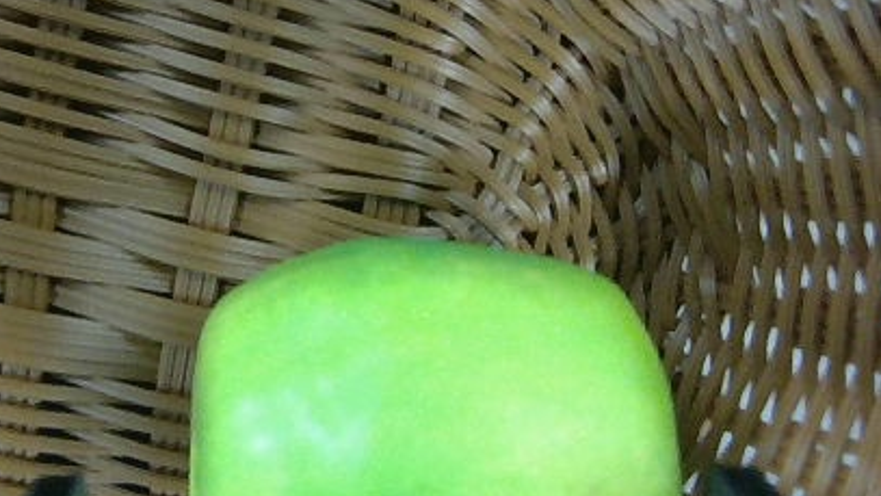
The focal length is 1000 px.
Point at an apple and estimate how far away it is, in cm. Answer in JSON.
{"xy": [434, 434], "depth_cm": 13.2}
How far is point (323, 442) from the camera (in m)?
0.133
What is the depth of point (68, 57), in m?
0.182
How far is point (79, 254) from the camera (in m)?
0.189
